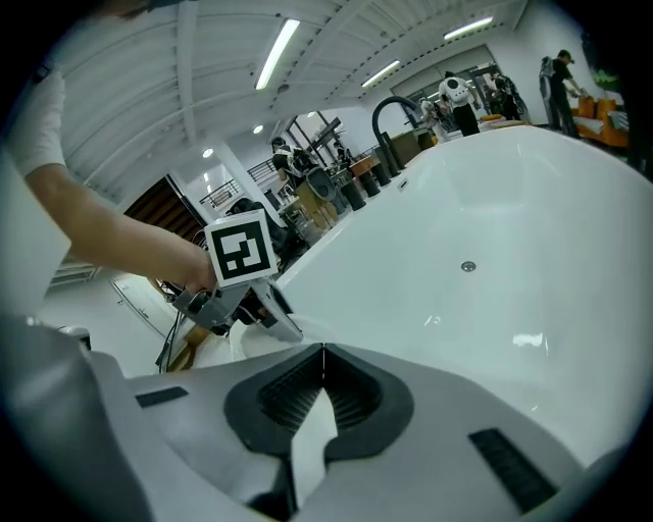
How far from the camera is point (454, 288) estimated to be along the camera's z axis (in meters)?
0.503

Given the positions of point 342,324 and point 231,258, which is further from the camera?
point 342,324

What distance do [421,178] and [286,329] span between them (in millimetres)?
797

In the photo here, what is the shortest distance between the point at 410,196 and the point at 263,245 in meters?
0.593

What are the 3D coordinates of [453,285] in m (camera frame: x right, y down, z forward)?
(0.504, 0.078, 0.512)

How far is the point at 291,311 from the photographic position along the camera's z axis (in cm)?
25.0

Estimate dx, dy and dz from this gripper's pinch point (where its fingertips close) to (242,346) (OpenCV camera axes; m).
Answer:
(-0.116, 0.063, 0.086)

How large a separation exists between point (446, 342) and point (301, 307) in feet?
1.530

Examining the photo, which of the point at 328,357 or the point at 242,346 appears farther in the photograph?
the point at 242,346

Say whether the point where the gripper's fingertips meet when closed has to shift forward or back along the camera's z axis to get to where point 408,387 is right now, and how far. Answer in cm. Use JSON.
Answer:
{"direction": "back", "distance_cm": 5.7}

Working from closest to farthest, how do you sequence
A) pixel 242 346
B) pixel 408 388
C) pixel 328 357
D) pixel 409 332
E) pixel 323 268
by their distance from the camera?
pixel 408 388 → pixel 328 357 → pixel 242 346 → pixel 323 268 → pixel 409 332

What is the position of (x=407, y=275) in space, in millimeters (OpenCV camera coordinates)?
(263, 30, 470)

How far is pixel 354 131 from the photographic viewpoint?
4.132 metres

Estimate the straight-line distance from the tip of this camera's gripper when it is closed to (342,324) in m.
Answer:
0.274

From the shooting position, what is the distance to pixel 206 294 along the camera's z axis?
0.546 ft

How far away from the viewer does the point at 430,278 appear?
20.72 inches

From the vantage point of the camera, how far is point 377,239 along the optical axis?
41.7 cm

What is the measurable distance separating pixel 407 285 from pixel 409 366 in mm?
459

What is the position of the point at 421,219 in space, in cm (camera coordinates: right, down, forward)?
(37.6, -18.6, 54.2)

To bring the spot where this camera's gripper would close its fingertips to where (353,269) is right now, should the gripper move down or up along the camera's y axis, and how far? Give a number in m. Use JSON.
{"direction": "up", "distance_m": 0.045}

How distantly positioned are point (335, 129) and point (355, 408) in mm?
6652

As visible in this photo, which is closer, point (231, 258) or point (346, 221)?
point (231, 258)

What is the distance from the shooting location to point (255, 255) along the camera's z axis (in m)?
0.149

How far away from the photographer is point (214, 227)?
132 millimetres

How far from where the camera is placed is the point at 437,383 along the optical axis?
0.048 metres

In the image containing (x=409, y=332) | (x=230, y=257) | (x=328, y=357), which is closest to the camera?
(x=328, y=357)

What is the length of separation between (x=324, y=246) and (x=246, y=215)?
0.707 ft
